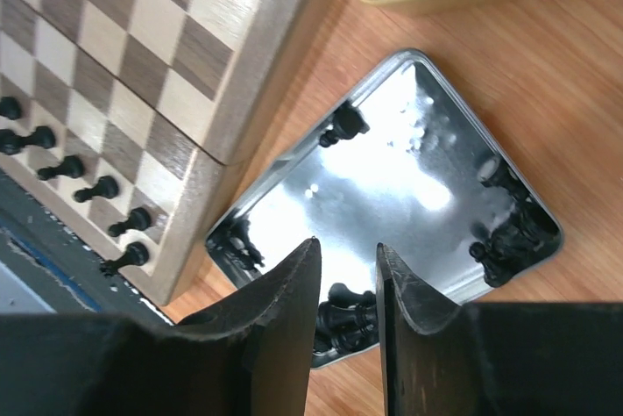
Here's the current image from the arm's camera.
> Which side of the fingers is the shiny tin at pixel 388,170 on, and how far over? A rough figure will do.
right by 20 millimeters
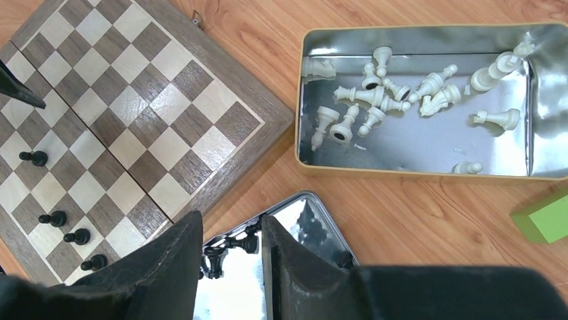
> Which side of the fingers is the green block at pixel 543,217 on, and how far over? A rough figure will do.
right by 227 millimeters
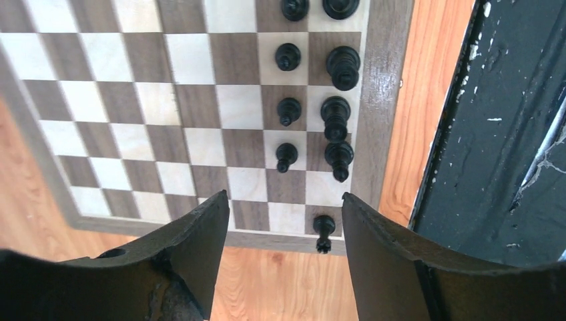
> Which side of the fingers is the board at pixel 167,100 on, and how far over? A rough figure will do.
left by 82 millimeters
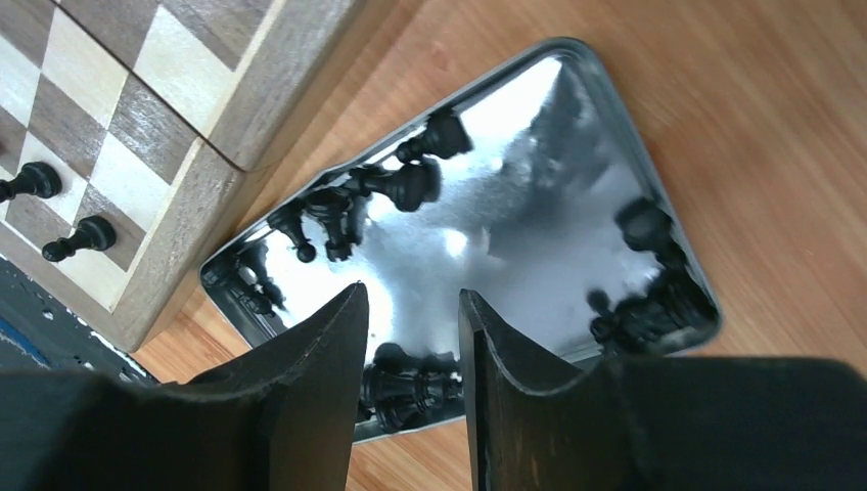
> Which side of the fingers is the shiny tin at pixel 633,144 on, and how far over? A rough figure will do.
right by 70 millimeters
